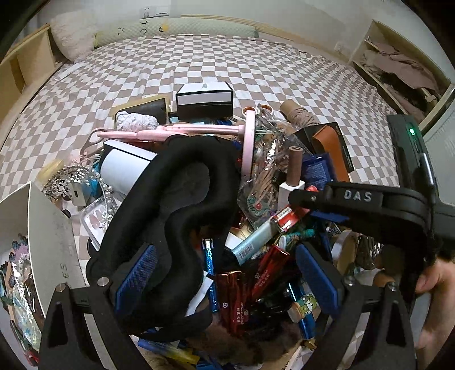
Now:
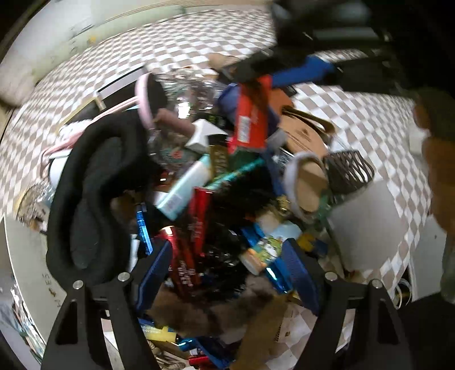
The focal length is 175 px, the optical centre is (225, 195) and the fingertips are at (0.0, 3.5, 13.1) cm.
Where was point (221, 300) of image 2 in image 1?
[266, 339]
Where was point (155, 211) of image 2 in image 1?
[226, 253]
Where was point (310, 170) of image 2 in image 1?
[348, 245]
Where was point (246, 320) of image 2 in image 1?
[280, 356]
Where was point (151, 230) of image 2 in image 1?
[216, 268]
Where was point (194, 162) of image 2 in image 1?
[271, 218]
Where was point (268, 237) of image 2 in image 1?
[309, 295]
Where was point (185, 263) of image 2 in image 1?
[243, 305]
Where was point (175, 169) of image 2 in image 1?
[253, 219]
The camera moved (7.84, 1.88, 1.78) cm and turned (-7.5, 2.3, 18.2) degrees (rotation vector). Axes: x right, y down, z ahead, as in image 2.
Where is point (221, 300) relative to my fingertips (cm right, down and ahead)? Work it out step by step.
Match in image 1: (266, 339)
Lens distortion: too large to triangulate
Estimated depth ~ 12.9 cm
Right of the camera ~ -0.4 cm
Down from the camera ~ 8.9 cm
Offset = (right, down, depth) - fingertips = (-0.4, 8.9, 12.9) - (0.0, 3.5, 13.1) = (-0.4, 5.4, -0.2) cm
If I closed now, would that point be between the fingertips? no
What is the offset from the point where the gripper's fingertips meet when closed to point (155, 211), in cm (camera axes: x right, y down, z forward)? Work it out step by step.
Match in image 1: (226, 253)
Lens distortion: small
With the camera's turn undone = (226, 253) rotated by (7.5, -2.3, -18.2) degrees = (233, 227)
Disparity in x = 233 - 155 = 78 px
Pixels from centre = 233 - 225 = 8 px
Depth = (focal length * move right - pixels from centre * move ahead) / disparity = (175 * 7.84 - 8 * 1.78) / 78 = (1372 - 14.24) / 78 = 1357.76 / 78 = 17.4 cm
Right of the camera ~ -7.4 cm
Down from the camera ~ 1.8 cm
Offset = (right, down, depth) - fingertips = (-7.4, 1.8, 17.4) - (0.0, 3.5, 13.1) = (-7.4, -1.7, 4.3) cm
If I closed now, would that point be between the fingertips? no
